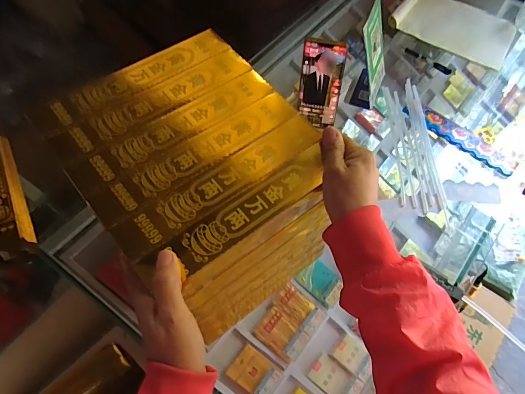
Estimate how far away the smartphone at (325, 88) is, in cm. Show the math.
Opposite edges: (326, 40), (315, 126)
Actual size across the line of sight ≈ 15.6 cm
Size in pixels = √((326 - 315)² + (126 - 40)²) = 87 px
Focal length ≈ 350 px
Distance from the camera = focal length × actual size / size in pixels = 350 × 15.6 / 87 = 62.8 cm
